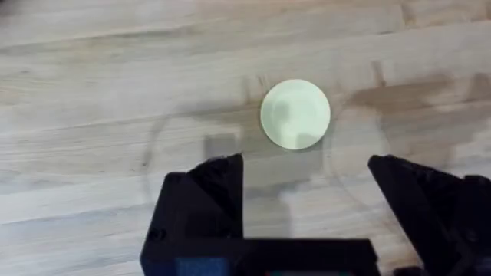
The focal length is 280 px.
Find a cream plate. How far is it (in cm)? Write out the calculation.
Location: (295, 113)
Endpoints: (270, 139), (320, 89)
Apparent size = √((320 - 270)² + (139 - 89)²) = 71 px
Real size ≈ 11.6 cm
Distance = focal length · real size / apparent size = 280 · 11.6 / 71 = 45.7 cm
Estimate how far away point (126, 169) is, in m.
0.453
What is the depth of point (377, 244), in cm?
48.3
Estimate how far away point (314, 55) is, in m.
0.466
